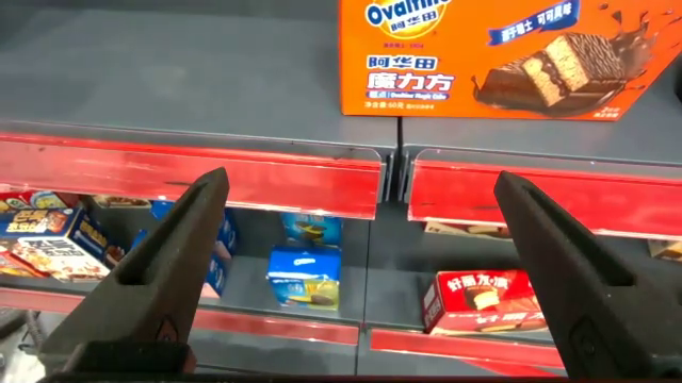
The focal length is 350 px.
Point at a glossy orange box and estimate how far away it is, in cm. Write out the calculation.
Location: (488, 59)
Endpoints: (340, 60), (671, 60)
Size in pixels = 671 - 340 = 331 px
Physical size: about 17.1 cm
Distance from the camera = focal length * physical size / size in pixels = 350 * 17.1 / 331 = 18.1 cm
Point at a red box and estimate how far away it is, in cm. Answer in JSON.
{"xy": [482, 301], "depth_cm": 45.0}
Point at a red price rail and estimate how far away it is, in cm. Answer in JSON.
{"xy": [604, 165], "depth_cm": 19.8}
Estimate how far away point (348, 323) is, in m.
0.549
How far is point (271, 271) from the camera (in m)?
0.460
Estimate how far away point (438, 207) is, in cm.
21.6
